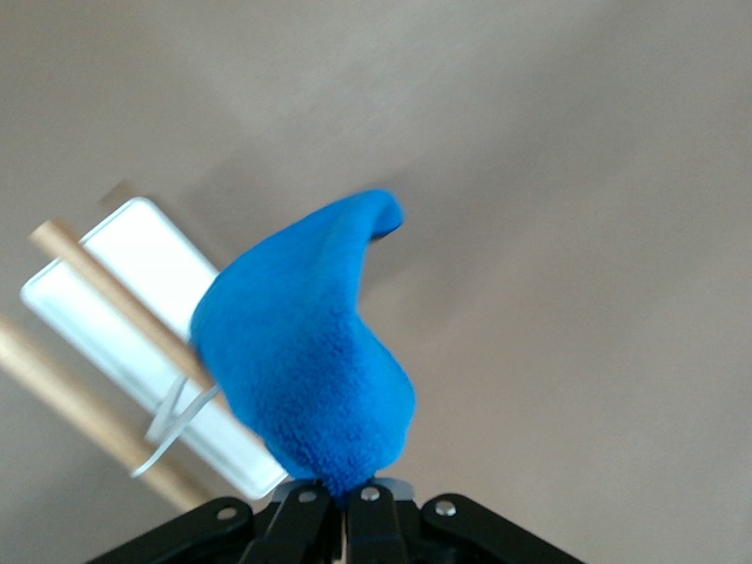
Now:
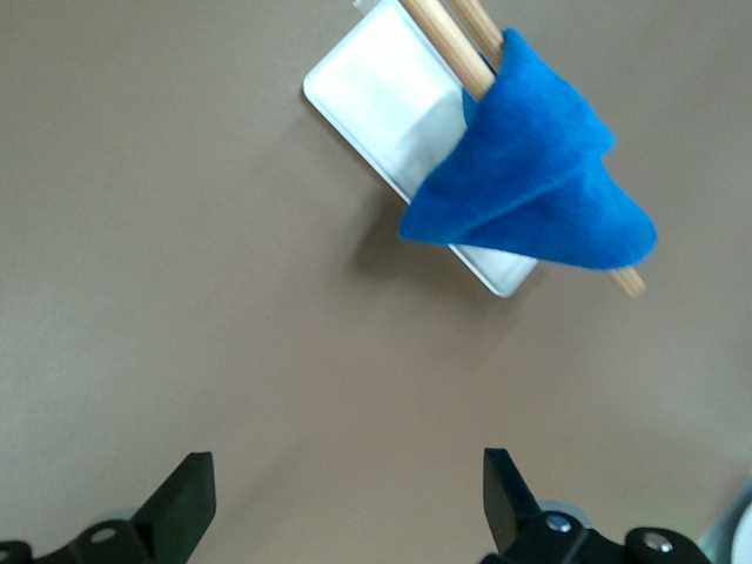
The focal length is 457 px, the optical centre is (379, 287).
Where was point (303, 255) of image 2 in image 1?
[22, 452]
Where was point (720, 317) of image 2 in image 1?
[534, 514]
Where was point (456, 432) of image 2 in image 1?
out of view
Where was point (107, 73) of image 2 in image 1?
out of view
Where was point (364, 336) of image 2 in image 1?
[91, 531]
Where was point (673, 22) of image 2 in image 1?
[502, 215]
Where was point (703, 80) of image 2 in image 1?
[534, 275]
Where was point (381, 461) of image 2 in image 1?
out of view
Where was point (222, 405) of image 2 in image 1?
out of view
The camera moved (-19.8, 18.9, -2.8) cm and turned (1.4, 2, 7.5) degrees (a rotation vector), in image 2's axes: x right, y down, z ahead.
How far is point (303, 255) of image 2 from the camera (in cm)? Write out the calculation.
In image 1: (22, 452)
Lens distortion: small
With the camera's turn undone = (22, 452) rotated by (-1.4, -2, -7.5) degrees = (18, 518)
Shift in x = 18 − 303 = -285 px
Pixels from centre = 18 − 379 = -361 px
Depth = (focal length × move right − pixels from centre × move ahead) ÷ shift = (457 × (-19.8) − (-361) × (-2.8)) ÷ (-285) = (-9048.6 − 1010.8) ÷ (-285) = -10059.4 ÷ (-285) = 35.3 cm
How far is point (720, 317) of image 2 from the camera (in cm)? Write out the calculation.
In image 1: (534, 514)
Lens distortion: small
With the camera's turn undone = (534, 514) rotated by (-1.4, -2, -7.5) degrees = (547, 504)
Shift in y = 504 − 317 = 187 px
Pixels from centre = 504 − 287 = 217 px
Depth = (focal length × move down − pixels from centre × move ahead) ÷ shift = (457 × 18.9 − 217 × (-2.8)) ÷ 187 = (8637.3 − (-607.6)) ÷ 187 = 9244.9 ÷ 187 = 49.4 cm
